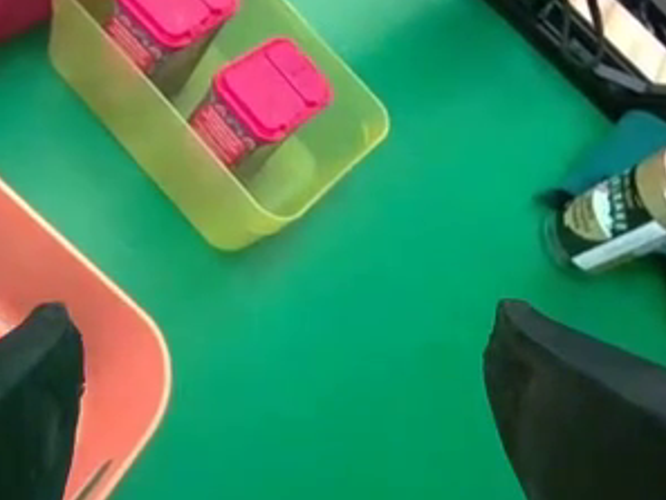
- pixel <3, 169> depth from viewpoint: 36.9 cm.
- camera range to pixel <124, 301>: 29.3 cm.
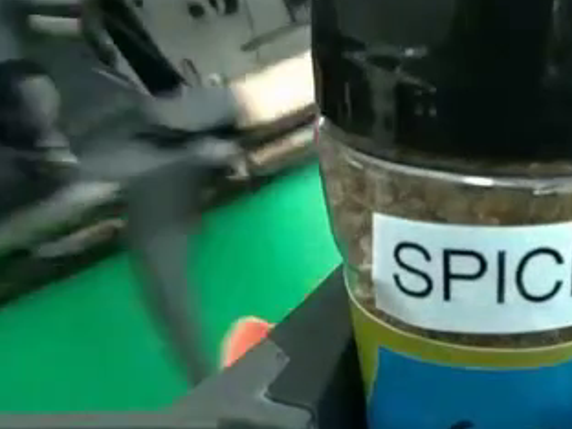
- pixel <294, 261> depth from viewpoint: 57.7 cm.
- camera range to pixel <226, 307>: 57.7 cm.
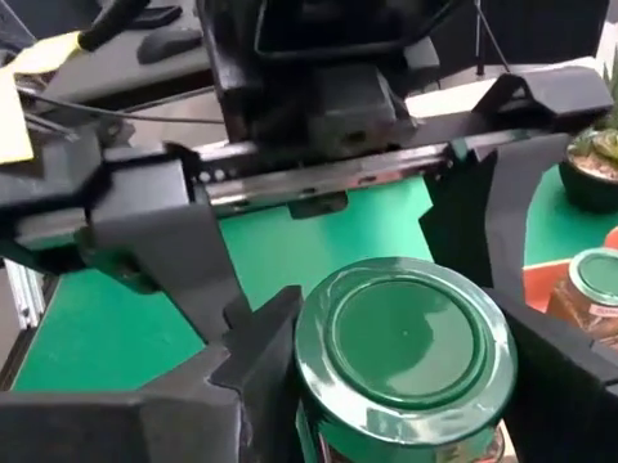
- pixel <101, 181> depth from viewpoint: 9.8 cm.
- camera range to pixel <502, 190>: 11.5 cm.
